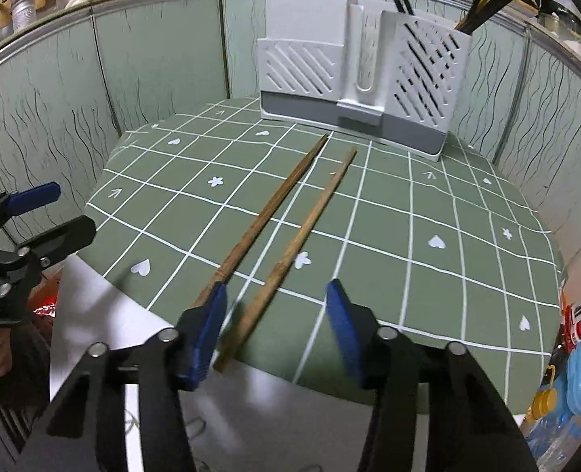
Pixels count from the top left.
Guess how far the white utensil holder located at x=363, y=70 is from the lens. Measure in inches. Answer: 8.7 inches
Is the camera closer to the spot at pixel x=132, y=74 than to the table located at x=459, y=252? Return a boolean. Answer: false
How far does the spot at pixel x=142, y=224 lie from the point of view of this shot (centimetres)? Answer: 17.7 centimetres
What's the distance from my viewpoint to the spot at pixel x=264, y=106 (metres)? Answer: 0.294 metres
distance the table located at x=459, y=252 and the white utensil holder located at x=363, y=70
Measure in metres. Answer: 0.208 metres
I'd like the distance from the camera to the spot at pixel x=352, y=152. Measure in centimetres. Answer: 24.7 centimetres
